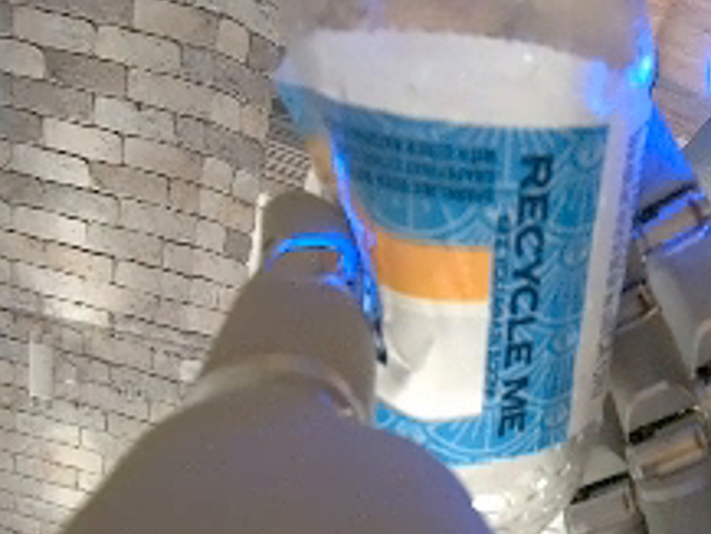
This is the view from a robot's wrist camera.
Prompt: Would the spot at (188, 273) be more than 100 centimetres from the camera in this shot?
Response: no

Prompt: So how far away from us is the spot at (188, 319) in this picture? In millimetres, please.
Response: Roughly 567 millimetres from the viewpoint.

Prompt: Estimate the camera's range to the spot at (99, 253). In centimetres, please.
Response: Somewhere near 55.3 centimetres.

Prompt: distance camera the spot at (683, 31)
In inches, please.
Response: Somewhere near 18.3 inches.

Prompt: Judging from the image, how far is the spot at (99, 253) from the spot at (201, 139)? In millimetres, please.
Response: Approximately 102 millimetres.

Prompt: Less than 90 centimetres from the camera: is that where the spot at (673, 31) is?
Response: yes

